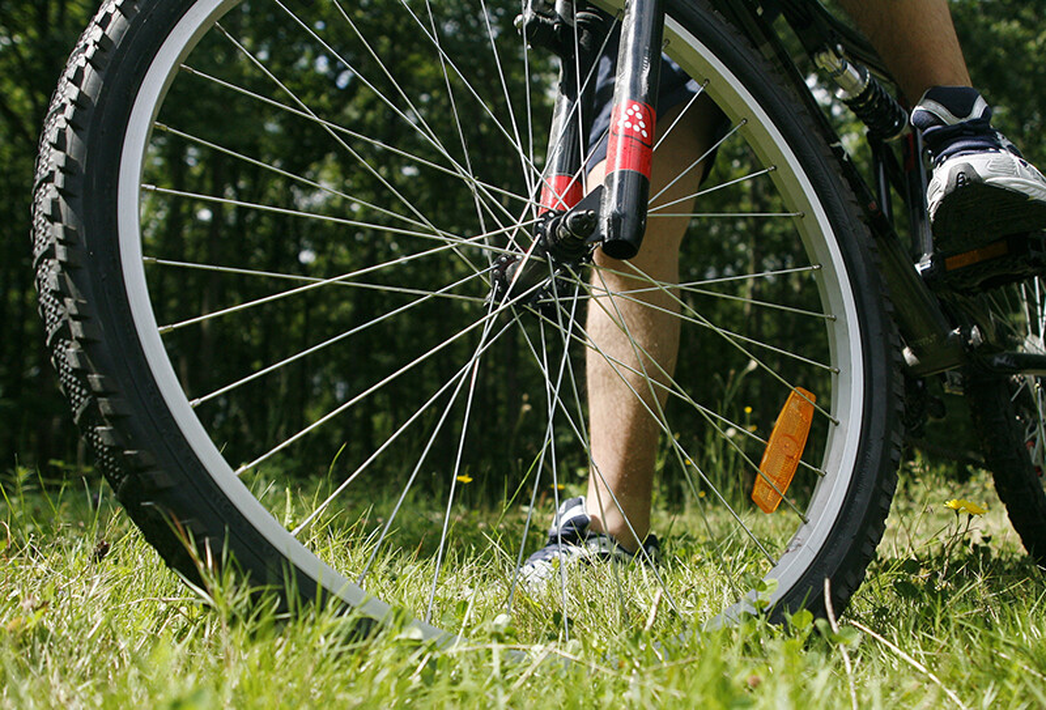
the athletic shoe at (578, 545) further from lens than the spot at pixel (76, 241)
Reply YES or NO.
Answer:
YES
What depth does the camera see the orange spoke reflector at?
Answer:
920 mm
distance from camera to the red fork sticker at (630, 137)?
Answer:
816 mm
